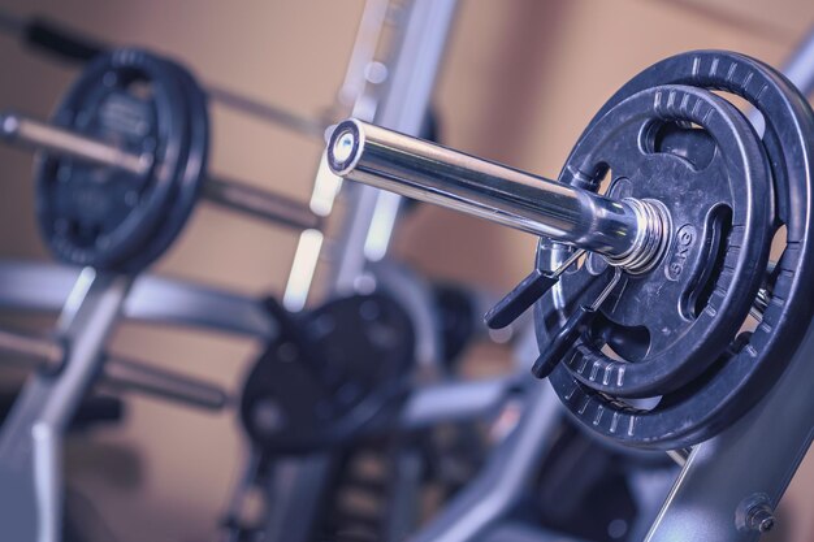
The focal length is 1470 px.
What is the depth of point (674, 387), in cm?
119.6
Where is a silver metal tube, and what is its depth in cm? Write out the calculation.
Position in the image: (484, 190)
Edge pixels: (330, 143), (640, 237)
Apparent size = sqrt((640 - 330)^2 + (237 - 143)^2) = 324 px
Actual size: about 25.4 cm
Distance from the camera = focal length * actual size / apparent size = 1470 * 25.4 / 324 = 115.2 cm
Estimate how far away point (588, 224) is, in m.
1.212
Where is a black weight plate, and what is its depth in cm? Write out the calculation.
Position in the image: (698, 245)
Edge pixels: (654, 393), (693, 89)
Apparent size = sqrt((693 - 654)^2 + (393 - 89)^2) = 306 px
Actual size: about 25.4 cm
Distance from the camera = focal length * actual size / apparent size = 1470 * 25.4 / 306 = 122.0 cm
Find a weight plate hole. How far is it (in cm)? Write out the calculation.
Position in the image: (711, 261)
Edge pixels: (691, 317), (726, 206)
Apparent size = sqrt((726 - 691)^2 + (317 - 206)^2) = 116 px
Actual size: about 9.7 cm
Distance from the camera = focal length * actual size / apparent size = 1470 * 9.7 / 116 = 122.9 cm
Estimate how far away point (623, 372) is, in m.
1.220
